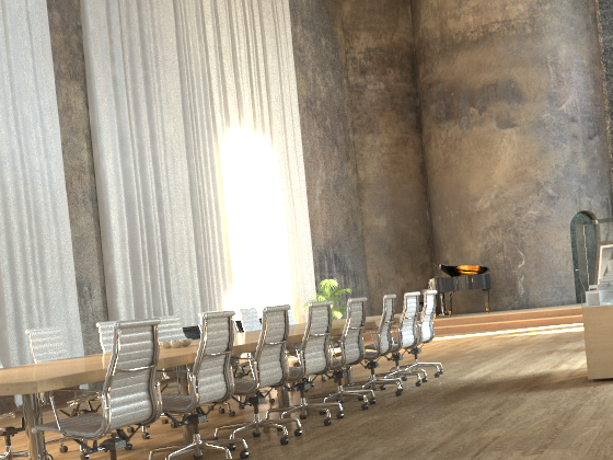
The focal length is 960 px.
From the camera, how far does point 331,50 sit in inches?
971

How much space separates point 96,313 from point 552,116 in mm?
13658

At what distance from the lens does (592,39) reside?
2425 cm

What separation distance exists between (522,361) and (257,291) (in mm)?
7711

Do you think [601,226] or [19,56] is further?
[601,226]

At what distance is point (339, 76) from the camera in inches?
986

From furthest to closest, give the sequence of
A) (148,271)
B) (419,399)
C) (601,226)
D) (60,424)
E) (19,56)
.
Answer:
(601,226) > (148,271) > (19,56) > (419,399) > (60,424)

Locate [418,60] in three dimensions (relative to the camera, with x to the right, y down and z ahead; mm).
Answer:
(3008, -4477, 26041)

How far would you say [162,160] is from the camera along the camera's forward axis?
16.1m

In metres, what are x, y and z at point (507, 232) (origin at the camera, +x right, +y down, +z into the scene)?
(4.97, 0.06, 23.61)

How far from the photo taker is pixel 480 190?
23997 millimetres

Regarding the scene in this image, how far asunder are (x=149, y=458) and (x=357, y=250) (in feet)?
60.7

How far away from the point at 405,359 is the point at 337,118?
11087mm

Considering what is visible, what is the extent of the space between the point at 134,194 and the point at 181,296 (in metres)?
1.98

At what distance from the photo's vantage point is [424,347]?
1713 cm

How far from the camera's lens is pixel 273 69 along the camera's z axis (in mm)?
20708

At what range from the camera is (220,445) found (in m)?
6.46

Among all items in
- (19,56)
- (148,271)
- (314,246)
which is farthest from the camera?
(314,246)

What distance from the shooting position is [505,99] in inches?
935

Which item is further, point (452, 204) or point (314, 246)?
point (452, 204)

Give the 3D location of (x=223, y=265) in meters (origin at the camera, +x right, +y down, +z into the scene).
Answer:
(-1.48, 0.65, 17.53)

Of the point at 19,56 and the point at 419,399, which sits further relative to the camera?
the point at 19,56

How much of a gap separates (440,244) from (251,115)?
25.9ft
